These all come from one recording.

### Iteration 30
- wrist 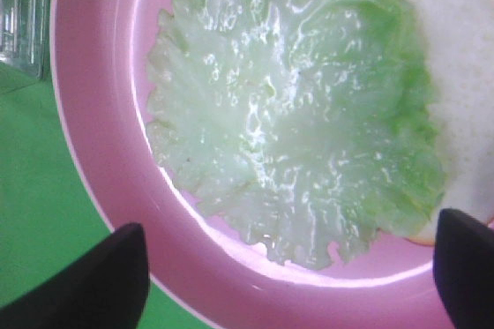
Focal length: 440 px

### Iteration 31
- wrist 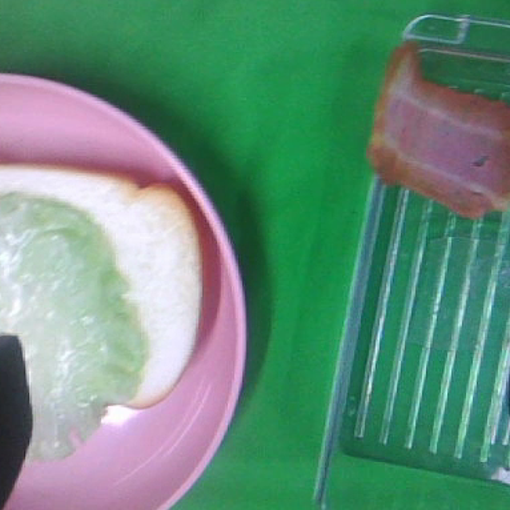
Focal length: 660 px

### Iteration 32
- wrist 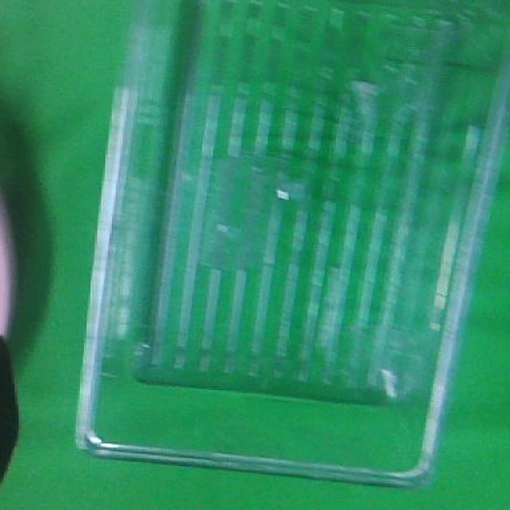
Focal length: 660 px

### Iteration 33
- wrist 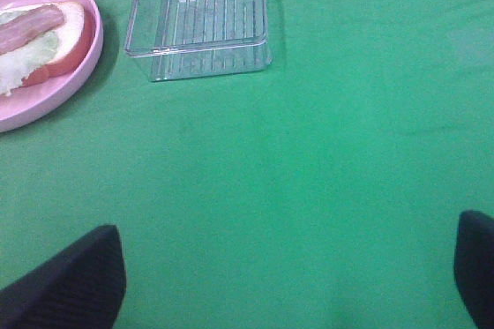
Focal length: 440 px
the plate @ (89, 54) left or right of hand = left
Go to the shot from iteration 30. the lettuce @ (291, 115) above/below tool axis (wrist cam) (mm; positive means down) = -24
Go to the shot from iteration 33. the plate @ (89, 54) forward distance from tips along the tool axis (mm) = 334
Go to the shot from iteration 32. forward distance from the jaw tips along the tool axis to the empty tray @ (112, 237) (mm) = 162
